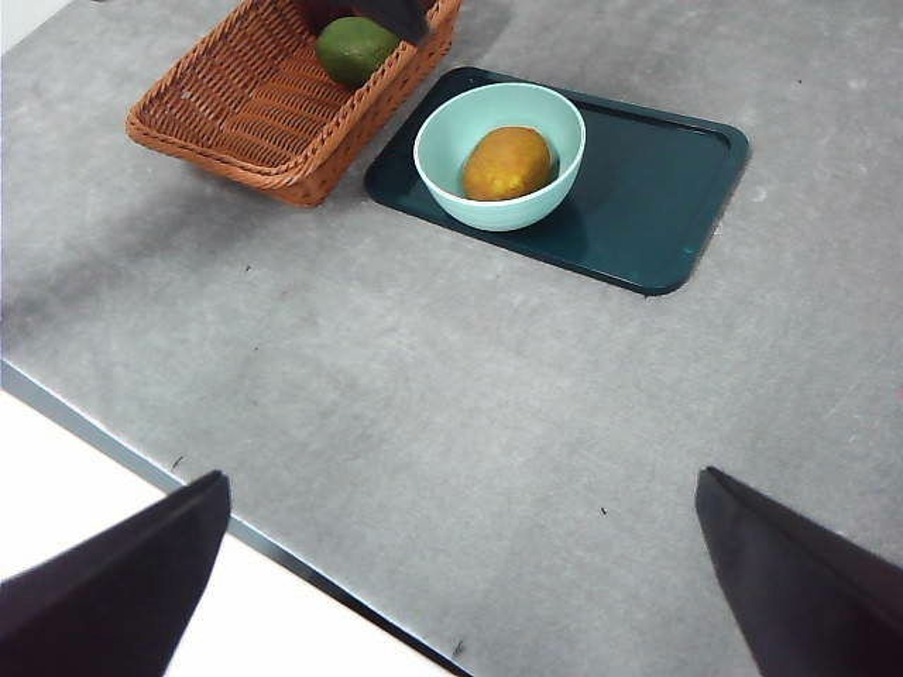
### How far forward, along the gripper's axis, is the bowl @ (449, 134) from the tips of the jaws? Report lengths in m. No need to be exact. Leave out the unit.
0.39

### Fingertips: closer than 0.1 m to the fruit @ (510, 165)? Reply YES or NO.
NO

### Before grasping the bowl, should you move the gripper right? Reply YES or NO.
NO

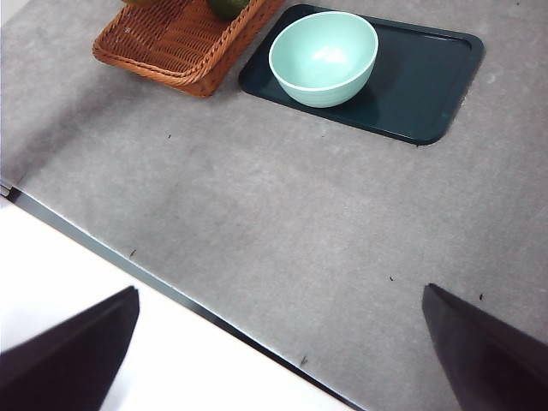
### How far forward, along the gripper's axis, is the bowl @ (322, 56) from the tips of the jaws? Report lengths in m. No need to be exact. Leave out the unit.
0.40

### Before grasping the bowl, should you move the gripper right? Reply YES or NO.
YES

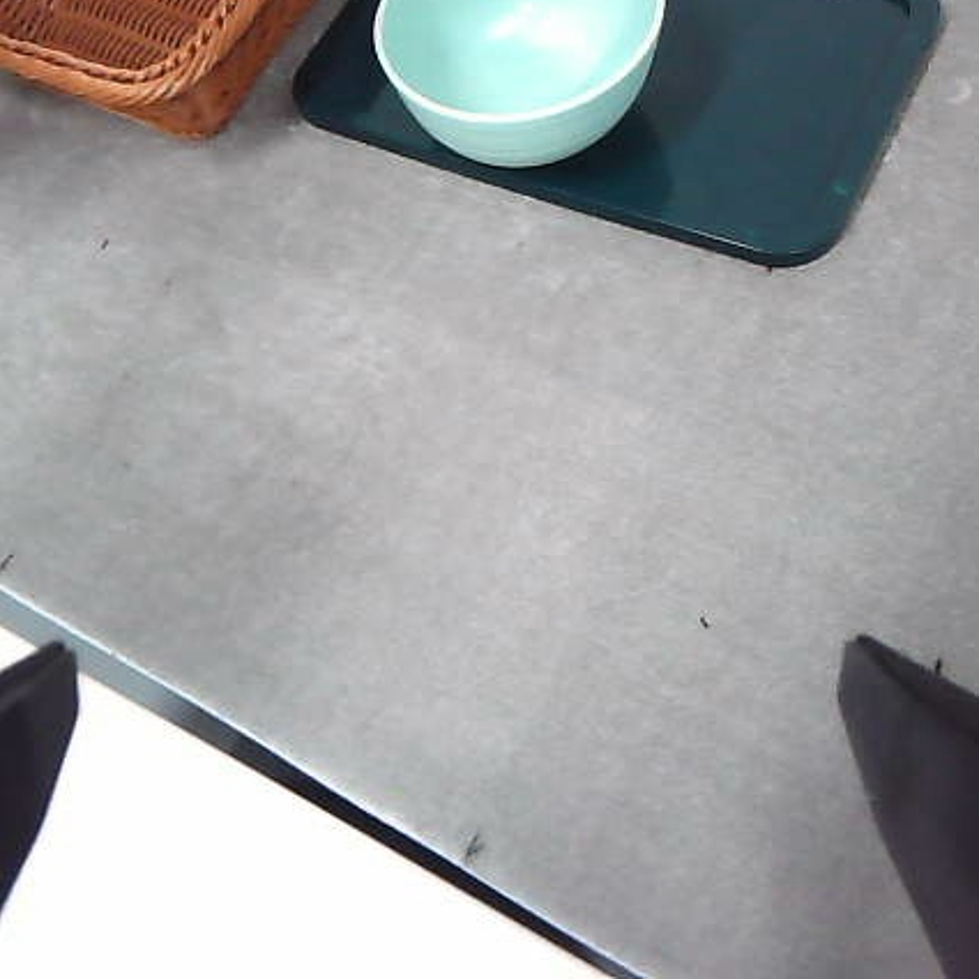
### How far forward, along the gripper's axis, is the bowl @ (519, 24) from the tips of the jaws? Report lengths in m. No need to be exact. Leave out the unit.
0.40

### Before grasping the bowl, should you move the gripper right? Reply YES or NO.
YES

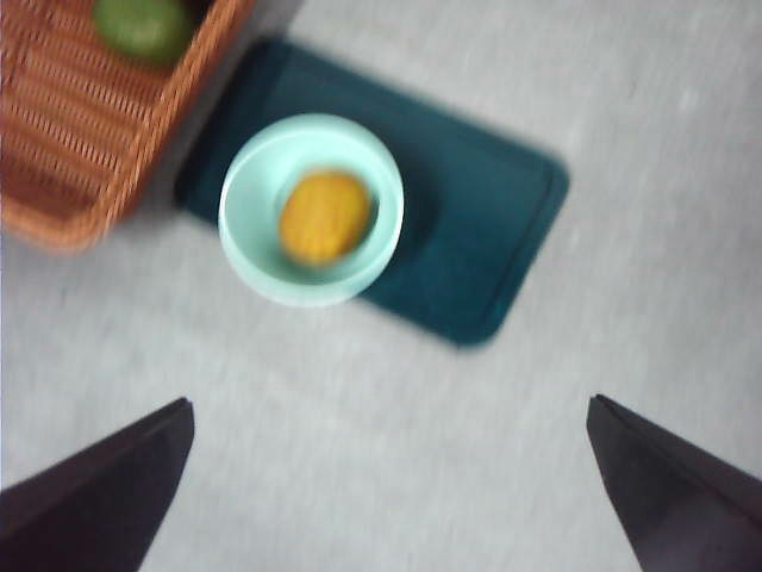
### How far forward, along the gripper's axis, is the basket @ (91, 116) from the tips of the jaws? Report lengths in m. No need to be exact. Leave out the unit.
0.33

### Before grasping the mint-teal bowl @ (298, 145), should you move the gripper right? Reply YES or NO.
NO

